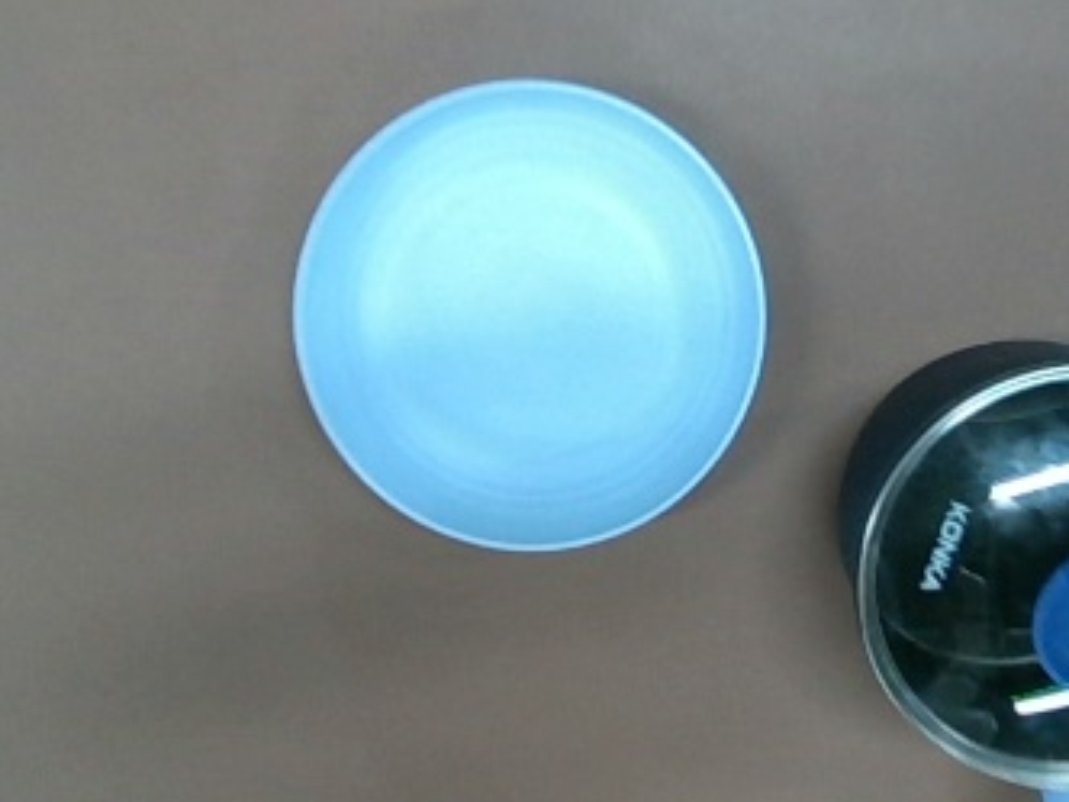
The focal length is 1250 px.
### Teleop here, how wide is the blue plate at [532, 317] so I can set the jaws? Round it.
20 cm

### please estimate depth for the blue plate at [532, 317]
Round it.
56 cm

